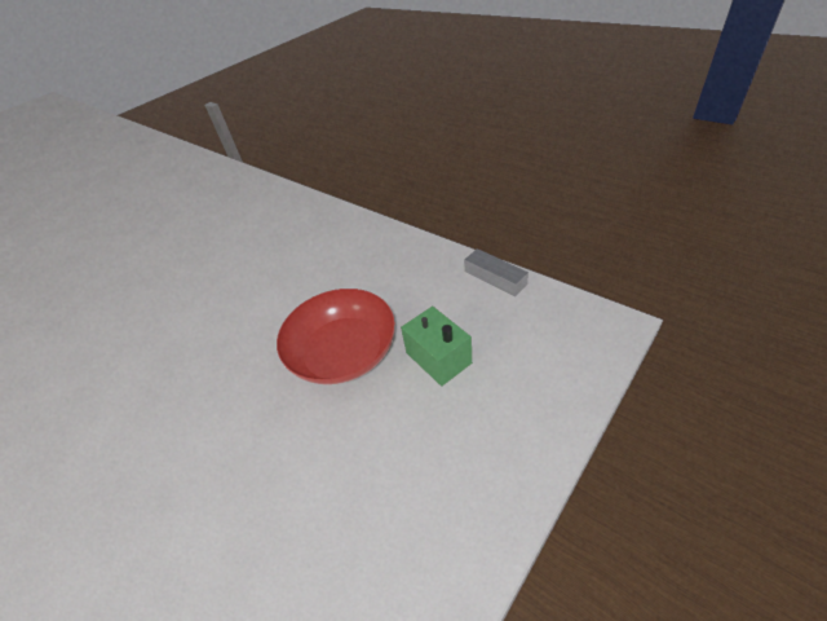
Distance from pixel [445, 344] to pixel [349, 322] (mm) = 159
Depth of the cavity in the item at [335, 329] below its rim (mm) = 33
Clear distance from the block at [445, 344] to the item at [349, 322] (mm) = 10
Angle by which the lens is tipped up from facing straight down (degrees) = 44
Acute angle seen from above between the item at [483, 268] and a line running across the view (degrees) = 43
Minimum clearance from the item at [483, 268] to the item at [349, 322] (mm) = 137
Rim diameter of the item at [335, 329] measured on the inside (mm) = 143
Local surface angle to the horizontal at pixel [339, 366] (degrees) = 0
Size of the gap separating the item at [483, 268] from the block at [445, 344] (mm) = 111
